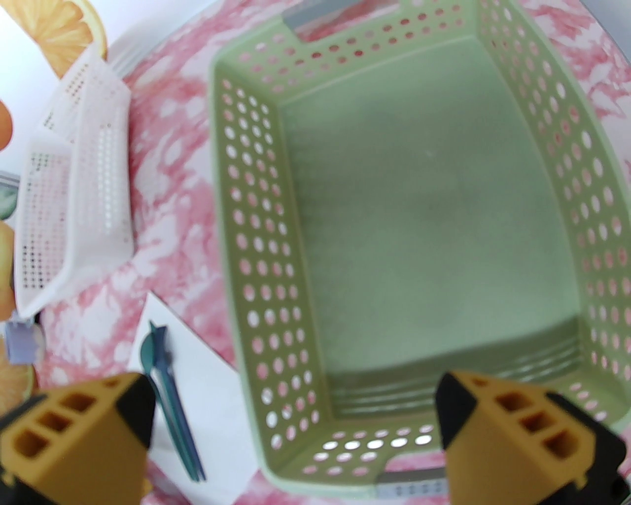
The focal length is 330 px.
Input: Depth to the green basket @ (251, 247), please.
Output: 0.193m
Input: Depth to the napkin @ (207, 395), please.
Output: 0.272m
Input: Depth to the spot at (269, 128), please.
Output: 0.252m
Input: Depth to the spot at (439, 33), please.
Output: 0.199m
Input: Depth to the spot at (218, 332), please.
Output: 0.274m
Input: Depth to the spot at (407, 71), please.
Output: 0.222m
